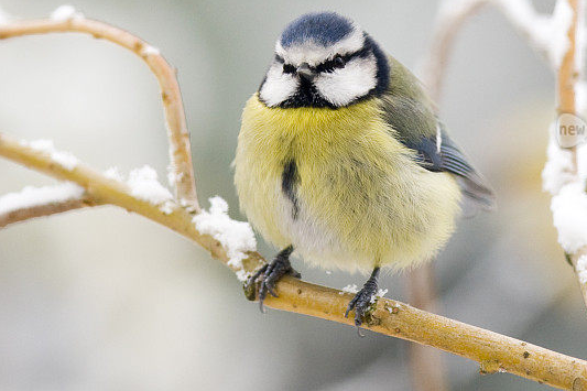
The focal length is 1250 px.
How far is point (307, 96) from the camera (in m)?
0.32
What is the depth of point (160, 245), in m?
0.41
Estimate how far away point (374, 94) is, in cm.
32.9
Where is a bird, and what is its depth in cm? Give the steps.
Position in the image: (346, 160)
Edge pixels: (304, 14), (368, 316)
Size in pixels = sqrt((368 - 304)^2 + (316 - 14)^2) = 309 px
True size: about 7.7 cm
Depth = focal length * true size / size in pixels = 1250 * 7.7 / 309 = 31.1 cm
